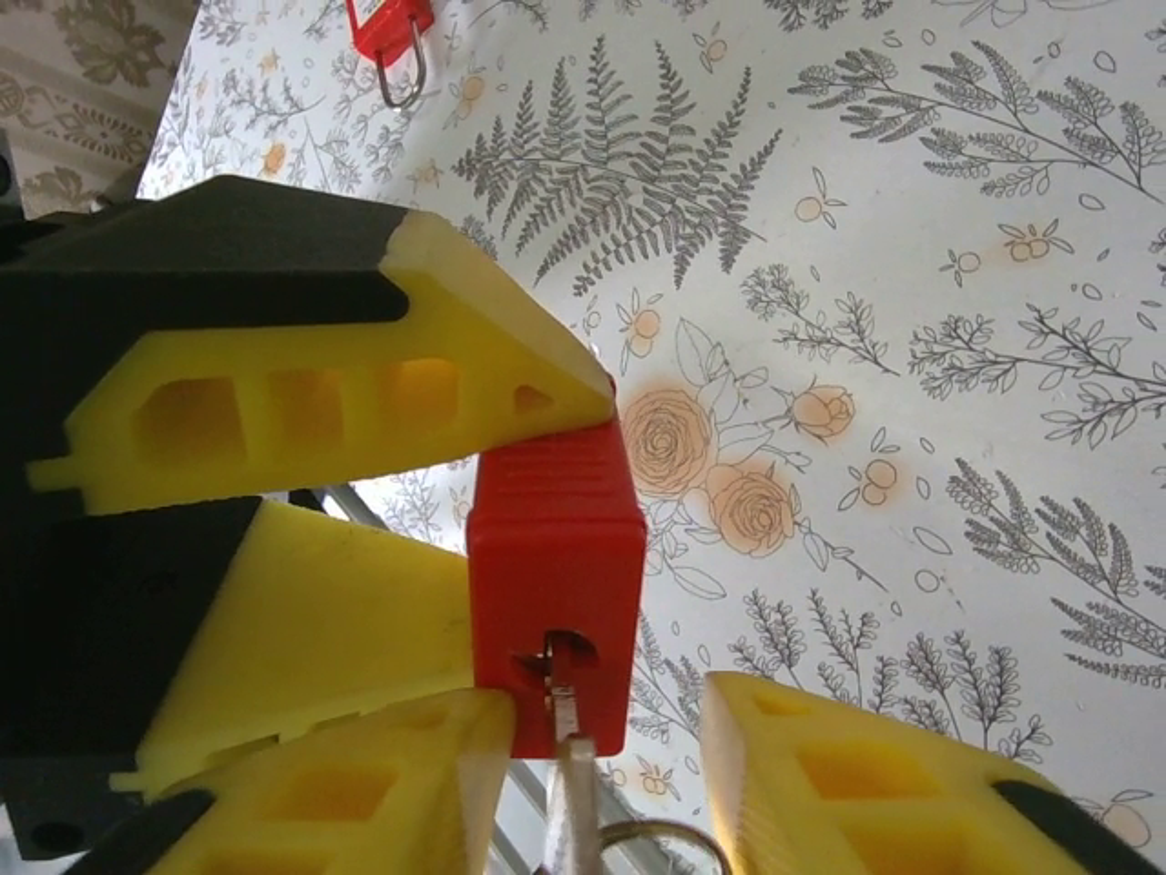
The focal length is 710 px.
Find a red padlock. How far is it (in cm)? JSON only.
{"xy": [556, 547], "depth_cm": 7.9}
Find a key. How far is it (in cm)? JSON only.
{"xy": [569, 720], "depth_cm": 8.5}
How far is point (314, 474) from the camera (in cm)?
8.0
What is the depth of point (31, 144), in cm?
55.0
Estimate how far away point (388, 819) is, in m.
0.059
